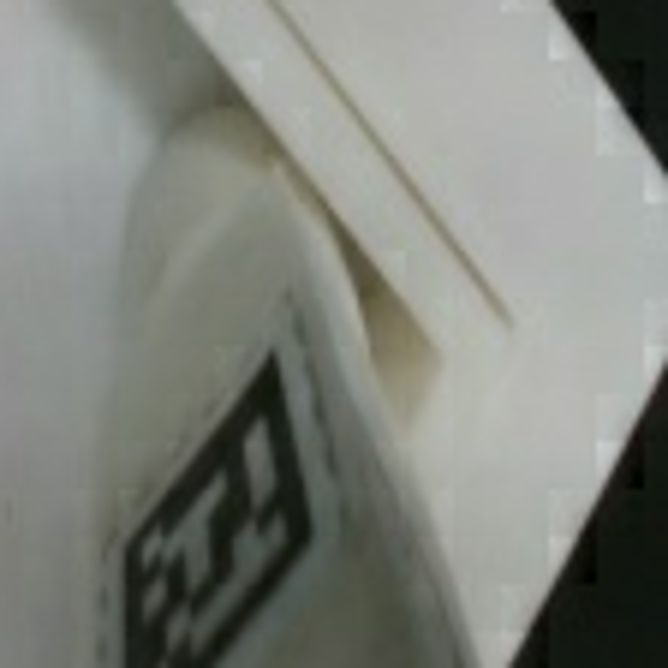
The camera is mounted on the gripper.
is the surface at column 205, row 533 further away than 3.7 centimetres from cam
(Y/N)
Y
